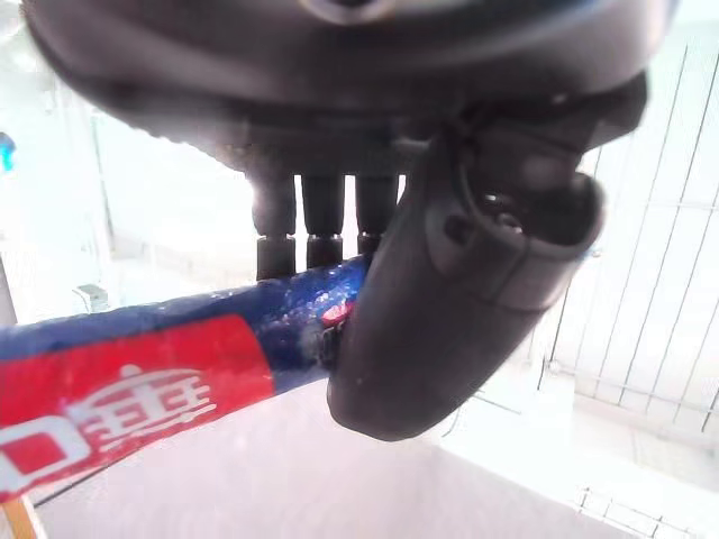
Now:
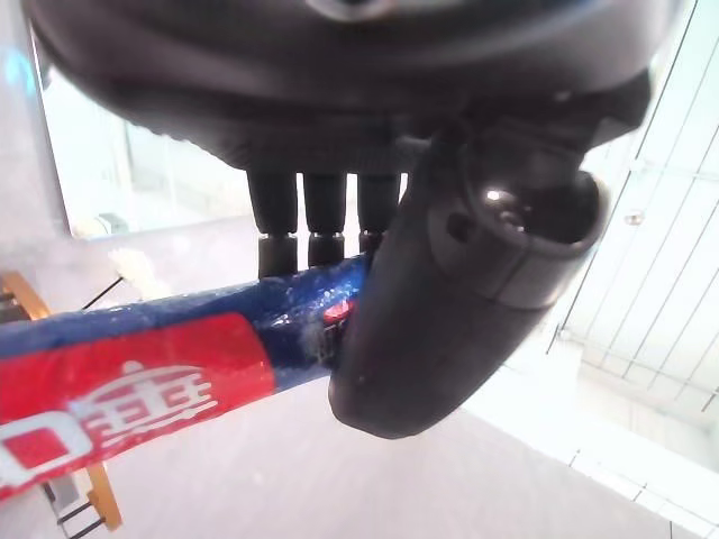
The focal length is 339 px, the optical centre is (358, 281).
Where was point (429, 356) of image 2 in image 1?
on the gripper
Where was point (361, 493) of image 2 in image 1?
out of view
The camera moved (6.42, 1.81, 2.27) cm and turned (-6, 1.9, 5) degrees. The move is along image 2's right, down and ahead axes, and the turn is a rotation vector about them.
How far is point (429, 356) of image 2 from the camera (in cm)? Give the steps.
Match in image 1: it moves with the camera, so can't triangulate
Estimated depth ≈ 8.2 cm
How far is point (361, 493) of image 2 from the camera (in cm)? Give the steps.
Match in image 1: out of view, so can't triangulate
Estimated depth ≈ 63.3 cm
